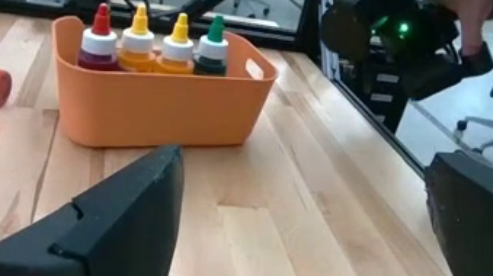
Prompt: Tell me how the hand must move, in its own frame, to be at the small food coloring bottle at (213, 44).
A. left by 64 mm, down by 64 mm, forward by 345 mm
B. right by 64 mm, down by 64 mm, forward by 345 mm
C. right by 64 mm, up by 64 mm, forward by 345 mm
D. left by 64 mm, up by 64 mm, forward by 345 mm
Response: A

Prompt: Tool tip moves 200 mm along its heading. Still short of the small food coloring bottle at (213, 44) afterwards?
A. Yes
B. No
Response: A

